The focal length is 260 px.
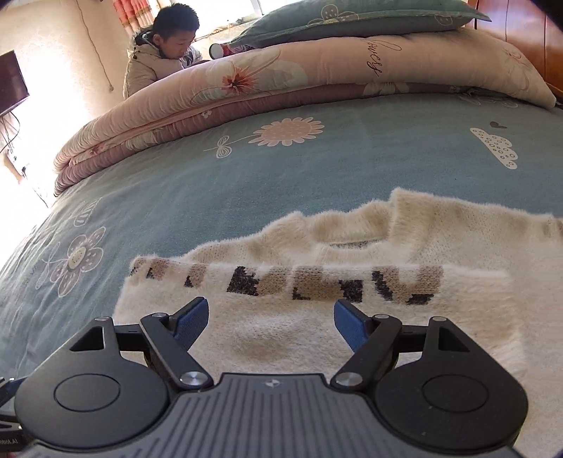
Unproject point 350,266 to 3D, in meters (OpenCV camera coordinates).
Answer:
(0.061, 0.019, 0.197)

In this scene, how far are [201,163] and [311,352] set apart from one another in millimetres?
416

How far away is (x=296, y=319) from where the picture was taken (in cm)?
18.8

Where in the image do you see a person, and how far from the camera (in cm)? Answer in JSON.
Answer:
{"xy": [165, 53], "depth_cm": 83.2}

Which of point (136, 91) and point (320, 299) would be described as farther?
point (136, 91)

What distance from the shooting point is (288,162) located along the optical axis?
38.4cm

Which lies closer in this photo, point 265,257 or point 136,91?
point 265,257

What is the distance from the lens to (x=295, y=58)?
49.0 centimetres

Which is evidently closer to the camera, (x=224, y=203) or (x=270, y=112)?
(x=224, y=203)

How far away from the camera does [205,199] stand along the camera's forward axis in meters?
0.373

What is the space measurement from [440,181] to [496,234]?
0.113 m

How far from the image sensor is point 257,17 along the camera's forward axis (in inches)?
61.56

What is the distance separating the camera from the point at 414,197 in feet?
0.701

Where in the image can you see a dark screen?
(11, 85)

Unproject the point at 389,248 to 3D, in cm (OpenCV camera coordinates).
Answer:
(10.0, 0.5, 20.9)

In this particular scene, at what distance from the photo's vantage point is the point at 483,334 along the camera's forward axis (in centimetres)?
12.8

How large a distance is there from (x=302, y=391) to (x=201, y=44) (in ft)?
8.022

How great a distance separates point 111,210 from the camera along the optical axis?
0.471 m

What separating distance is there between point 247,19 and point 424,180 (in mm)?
2215
